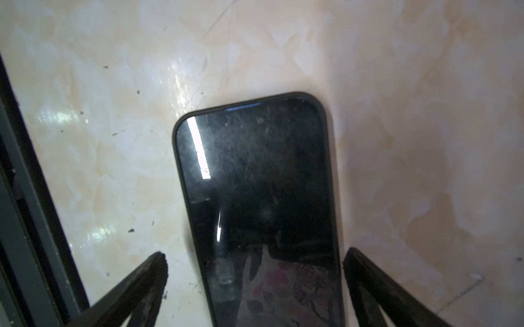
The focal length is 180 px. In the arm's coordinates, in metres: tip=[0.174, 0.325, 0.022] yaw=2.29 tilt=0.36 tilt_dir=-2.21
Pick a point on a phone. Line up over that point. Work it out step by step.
Phone: at (252, 149)
Going straight down, the gripper lands at: (252, 254)
Offset right in the picture ≈ 0.000 m
Offset up in the picture ≈ 0.055 m
Picture right, in the arm's axes = (cos(yaw), sin(yaw)) = (cos(2.29), sin(2.29)) = (-0.659, 0.752)
Picture up, in the arm's axes = (-sin(yaw), cos(yaw)) = (-0.752, -0.659)
Move = offset right × picture right + offset up × picture up = 0.000 × (-0.659, 0.752) + 0.055 × (-0.752, -0.659) = (-0.041, -0.036) m
New position = tip + move = (0.174, 0.325) + (-0.041, -0.036) = (0.133, 0.289) m
Distance to move = √((-0.041)² + (-0.036)²) = 0.055 m
Lined up before moving (within 0.02 m)? 0.055 ≥ 0.02, so no
